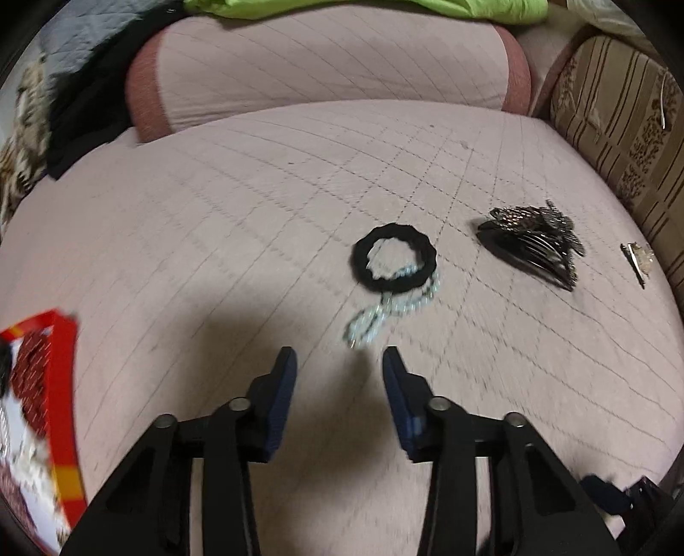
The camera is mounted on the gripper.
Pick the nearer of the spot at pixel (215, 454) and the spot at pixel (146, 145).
the spot at pixel (215, 454)
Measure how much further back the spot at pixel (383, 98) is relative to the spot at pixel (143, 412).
around 9.1 inches
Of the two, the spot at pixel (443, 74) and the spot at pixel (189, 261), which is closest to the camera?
the spot at pixel (189, 261)
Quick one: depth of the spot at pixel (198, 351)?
around 5.6 inches
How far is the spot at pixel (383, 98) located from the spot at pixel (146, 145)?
around 15.7 inches
